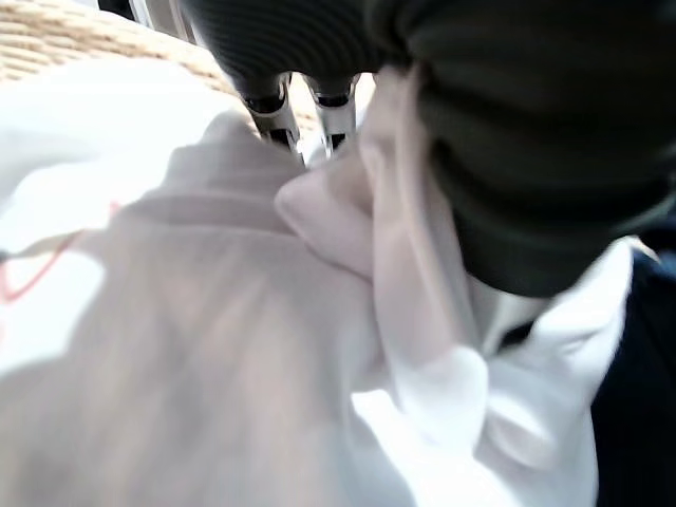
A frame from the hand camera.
### What's the range from the camera to the point at column 549, row 414?
9.4 cm

### Can you tell how far the point at column 5, row 439 is from the camera?
9.1 cm

### Depth of the point at column 26, row 339 from the viewer?
10.4 cm

